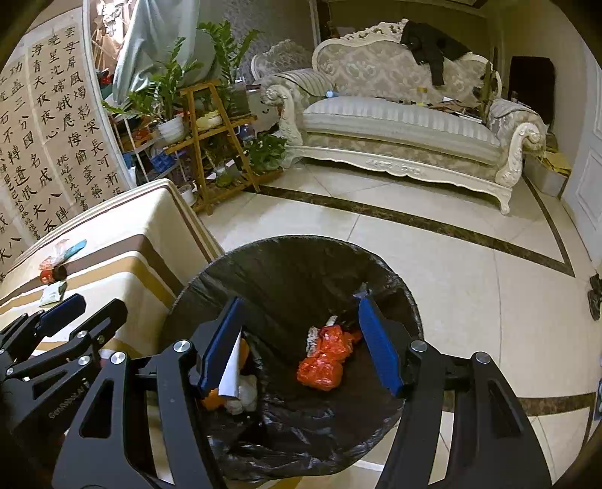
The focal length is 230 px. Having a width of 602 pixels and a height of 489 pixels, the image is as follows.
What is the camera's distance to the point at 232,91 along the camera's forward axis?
102.8cm

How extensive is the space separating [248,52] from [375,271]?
3.184m

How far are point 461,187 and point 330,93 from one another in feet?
3.899

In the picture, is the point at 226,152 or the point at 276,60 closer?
the point at 226,152

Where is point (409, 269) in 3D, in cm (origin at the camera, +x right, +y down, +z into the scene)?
(45.2, 11.2, 90.3)

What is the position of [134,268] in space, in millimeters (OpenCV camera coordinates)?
(-174, 26, 194)

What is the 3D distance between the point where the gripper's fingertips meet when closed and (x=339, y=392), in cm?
15.8

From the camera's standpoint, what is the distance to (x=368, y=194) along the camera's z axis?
4.322 ft

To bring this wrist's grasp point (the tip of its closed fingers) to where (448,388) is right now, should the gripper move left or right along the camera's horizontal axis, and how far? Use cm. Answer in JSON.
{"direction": "right", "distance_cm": 5.1}

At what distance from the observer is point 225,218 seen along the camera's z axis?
1.295 m

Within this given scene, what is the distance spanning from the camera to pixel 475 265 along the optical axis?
2.817ft

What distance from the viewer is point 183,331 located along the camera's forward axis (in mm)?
231

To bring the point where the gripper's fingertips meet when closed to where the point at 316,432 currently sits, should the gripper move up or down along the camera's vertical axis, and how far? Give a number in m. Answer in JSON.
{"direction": "down", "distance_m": 0.134}

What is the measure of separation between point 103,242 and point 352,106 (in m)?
1.392

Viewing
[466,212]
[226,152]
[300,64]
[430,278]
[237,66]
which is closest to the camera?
[430,278]

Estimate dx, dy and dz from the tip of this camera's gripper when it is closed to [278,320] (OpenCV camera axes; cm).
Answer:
(-3.3, 6.8, 17.1)

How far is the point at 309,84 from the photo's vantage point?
133.4 centimetres

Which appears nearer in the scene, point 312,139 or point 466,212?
point 466,212

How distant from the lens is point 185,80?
1012mm

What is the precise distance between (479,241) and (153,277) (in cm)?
131.5

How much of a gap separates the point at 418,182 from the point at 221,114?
1.273m

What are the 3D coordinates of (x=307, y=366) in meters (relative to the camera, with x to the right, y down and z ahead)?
(0.007, 0.141, 0.239)

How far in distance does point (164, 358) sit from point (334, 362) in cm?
21.5

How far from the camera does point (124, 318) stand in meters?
0.116

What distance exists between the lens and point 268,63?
2301 millimetres

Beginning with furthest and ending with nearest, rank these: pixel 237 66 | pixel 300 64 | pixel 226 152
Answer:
1. pixel 300 64
2. pixel 226 152
3. pixel 237 66

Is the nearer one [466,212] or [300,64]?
[466,212]
